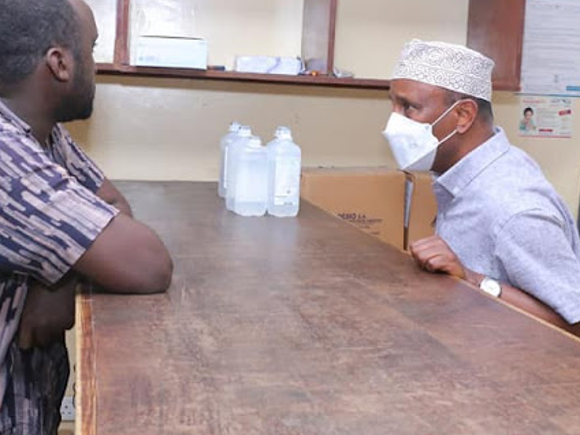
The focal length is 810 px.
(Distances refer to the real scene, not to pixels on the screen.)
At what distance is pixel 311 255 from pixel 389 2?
174 centimetres

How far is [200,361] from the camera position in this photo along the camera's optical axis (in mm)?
1037

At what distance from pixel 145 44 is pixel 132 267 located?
1473mm

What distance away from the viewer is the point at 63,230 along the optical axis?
1202mm

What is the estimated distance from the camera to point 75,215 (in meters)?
1.21

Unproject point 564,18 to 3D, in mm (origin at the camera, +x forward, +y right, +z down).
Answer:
(3323, 1128, -820)

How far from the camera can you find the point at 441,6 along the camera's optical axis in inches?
126

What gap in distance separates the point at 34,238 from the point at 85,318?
14cm

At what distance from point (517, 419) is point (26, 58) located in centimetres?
96

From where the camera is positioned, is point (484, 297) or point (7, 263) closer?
point (7, 263)

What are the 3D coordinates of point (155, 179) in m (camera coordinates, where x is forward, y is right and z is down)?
(3.01, -0.50, -0.14)

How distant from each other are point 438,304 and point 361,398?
469 millimetres

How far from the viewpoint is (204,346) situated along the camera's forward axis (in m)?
1.10

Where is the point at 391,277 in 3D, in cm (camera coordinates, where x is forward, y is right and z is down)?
(156, 19, 11)

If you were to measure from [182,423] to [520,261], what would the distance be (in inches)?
34.8

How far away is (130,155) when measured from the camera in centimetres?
300

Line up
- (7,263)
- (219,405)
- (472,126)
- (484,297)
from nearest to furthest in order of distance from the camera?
(219,405) < (7,263) < (484,297) < (472,126)

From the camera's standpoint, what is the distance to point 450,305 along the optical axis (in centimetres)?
136

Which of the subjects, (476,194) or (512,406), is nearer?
(512,406)

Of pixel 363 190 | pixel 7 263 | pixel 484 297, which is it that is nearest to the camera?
pixel 7 263

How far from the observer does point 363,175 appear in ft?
9.06

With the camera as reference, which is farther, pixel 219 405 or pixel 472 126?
pixel 472 126

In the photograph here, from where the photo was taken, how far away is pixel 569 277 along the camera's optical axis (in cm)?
151
